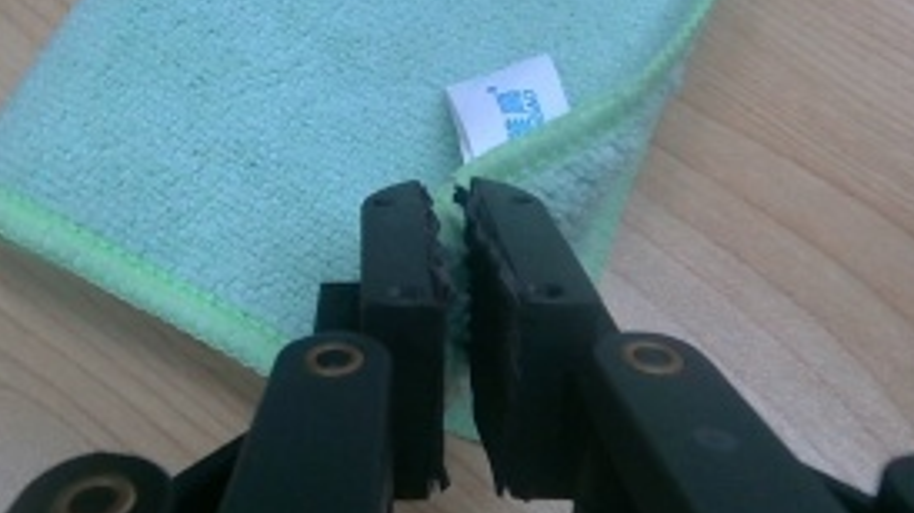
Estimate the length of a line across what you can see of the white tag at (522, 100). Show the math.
Actual size ≈ 2.2 cm
Endpoints: (455, 124), (563, 87)
Size in pixels = √((563 - 455)² + (124 - 87)²) = 114 px
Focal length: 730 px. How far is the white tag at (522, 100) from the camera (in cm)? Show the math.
Distance from the camera = focal length × actual size / size in pixels = 730 × 2.2 / 114 = 14.1 cm
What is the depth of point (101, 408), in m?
0.130
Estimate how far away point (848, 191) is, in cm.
13.7
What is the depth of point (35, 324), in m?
0.137
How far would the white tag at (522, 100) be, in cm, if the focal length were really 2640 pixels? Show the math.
Distance from the camera = focal length × actual size / size in pixels = 2640 × 2.2 / 114 = 50.9 cm
